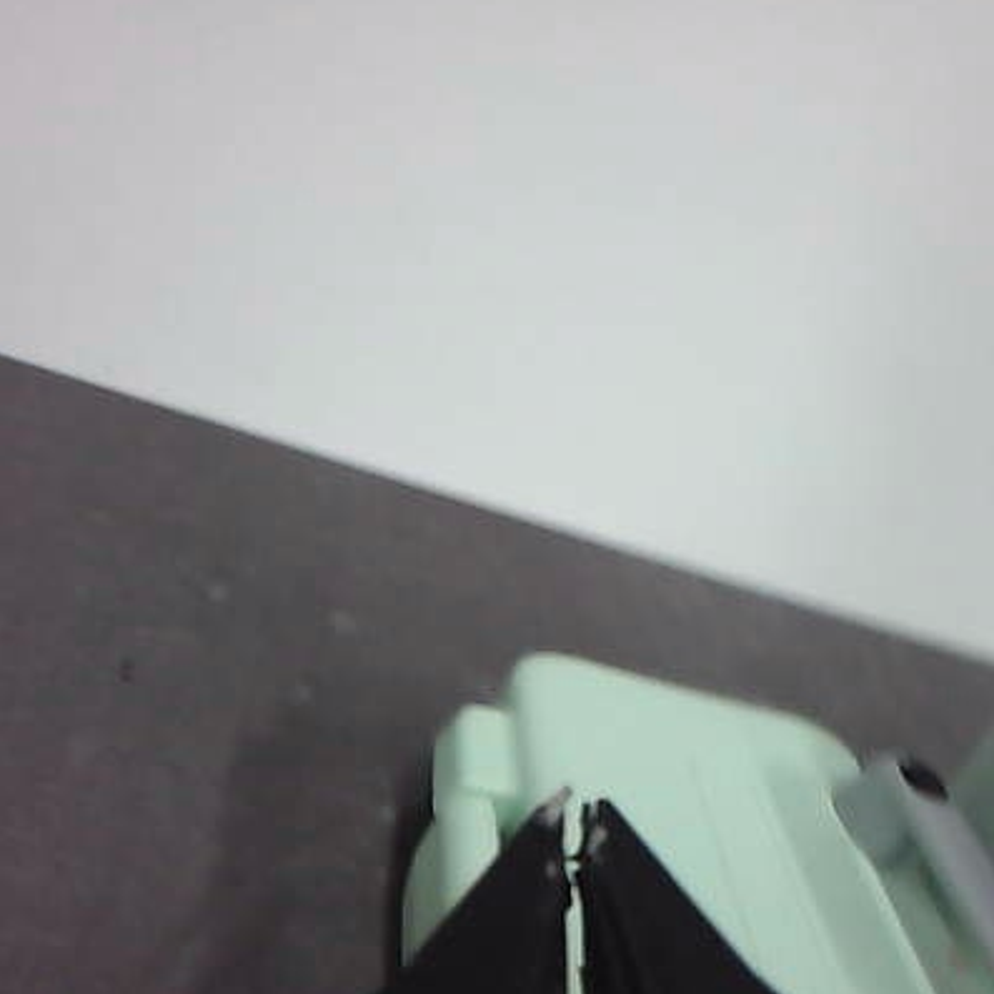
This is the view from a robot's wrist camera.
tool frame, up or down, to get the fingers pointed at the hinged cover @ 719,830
Down
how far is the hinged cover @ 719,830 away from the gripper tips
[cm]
Approximately 30.2 cm
